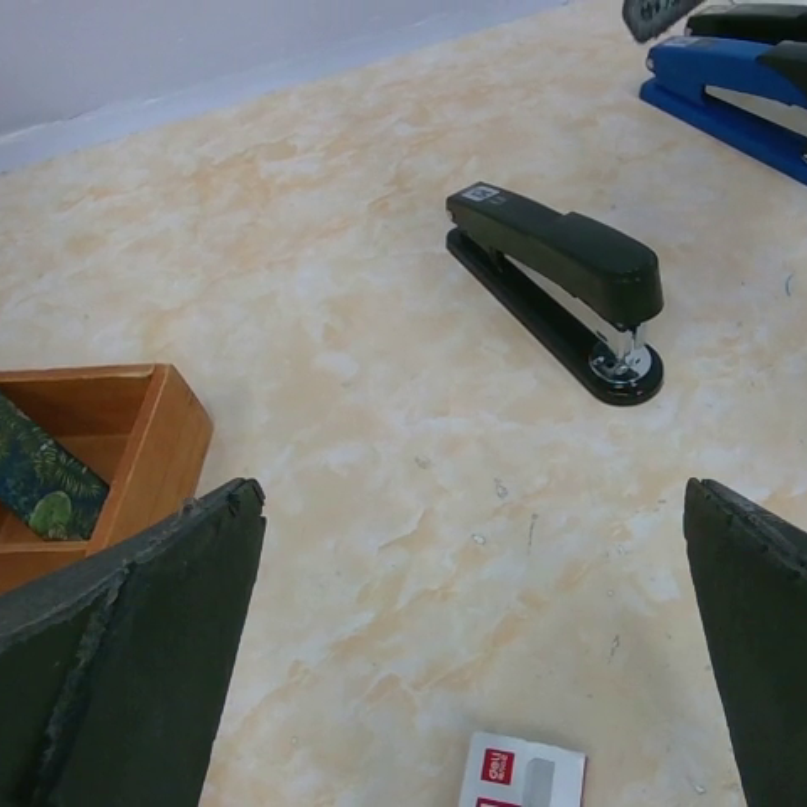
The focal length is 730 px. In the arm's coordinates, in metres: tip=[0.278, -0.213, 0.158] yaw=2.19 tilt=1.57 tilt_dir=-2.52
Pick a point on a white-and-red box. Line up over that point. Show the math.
White-and-red box: pixel (520, 774)
Where the gripper would land: (513, 714)
Error right in the image ≈ 0.002 m
Error up in the image ≈ -0.021 m
Image right, in the arm's axes = (cos(yaw), sin(yaw)) = (cos(2.19), sin(2.19)) = (-0.580, 0.814)
Image up, in the arm's axes = (-sin(yaw), cos(yaw)) = (-0.814, -0.580)
Move = error right * image right + error up * image up = 0.002 * (-0.580, 0.814) + (-0.021) * (-0.814, -0.580) = (0.016, 0.014) m
New position = tip + move = (0.278, -0.213) + (0.016, 0.014) = (0.294, -0.199) m
Distance to move = sqrt(0.016^2 + 0.014^2) = 0.021 m
Lined up already (within 0.02 m)? 0.021 >= 0.02, so no
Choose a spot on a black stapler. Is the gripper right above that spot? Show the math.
Black stapler: pixel (580, 256)
Where the gripper would land: (513, 714)
Error right in the image ≈ 0.037 m
Error up in the image ≈ 0.161 m
Image right, in the arm's axes = (cos(yaw), sin(yaw)) = (cos(2.19), sin(2.19)) = (-0.580, 0.814)
Image up, in the arm's axes = (-sin(yaw), cos(yaw)) = (-0.814, -0.580)
Move = error right * image right + error up * image up = 0.037 * (-0.580, 0.814) + 0.161 * (-0.814, -0.580) = (-0.153, -0.063) m
New position = tip + move = (0.278, -0.213) + (-0.153, -0.063) = (0.125, -0.276) m
Distance to move = sqrt((-0.153)^2 + (-0.063)^2) = 0.165 m
Lined up (within 0.02 m)? 0.165 >= 0.02, so no
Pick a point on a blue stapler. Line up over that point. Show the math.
Blue stapler: pixel (777, 100)
Where the gripper would land: (513, 714)
Error right in the image ≈ 0.161 m
Error up in the image ≈ 0.311 m
Image right, in the arm's axes = (cos(yaw), sin(yaw)) = (cos(2.19), sin(2.19)) = (-0.580, 0.814)
Image up, in the arm's axes = (-sin(yaw), cos(yaw)) = (-0.814, -0.580)
Move = error right * image right + error up * image up = 0.161 * (-0.580, 0.814) + 0.311 * (-0.814, -0.580) = (-0.347, -0.049) m
New position = tip + move = (0.278, -0.213) + (-0.347, -0.049) = (-0.069, -0.262) m
Distance to move = sqrt((-0.347)^2 + (-0.049)^2) = 0.350 m
Lined up already (within 0.02 m)? 0.350 >= 0.02, so no
